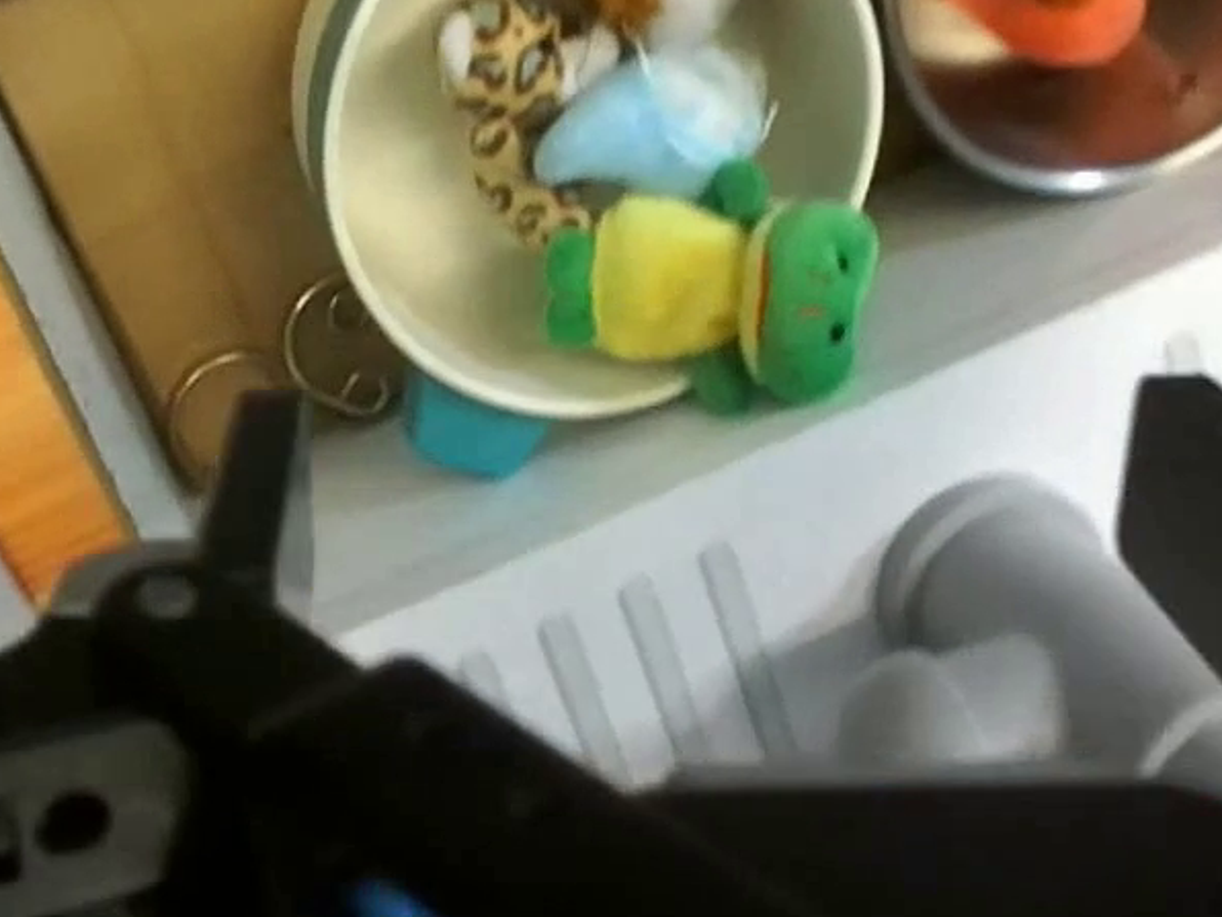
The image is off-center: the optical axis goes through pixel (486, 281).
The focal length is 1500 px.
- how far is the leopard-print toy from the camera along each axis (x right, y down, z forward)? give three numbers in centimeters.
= (1.0, -4.9, 32.7)
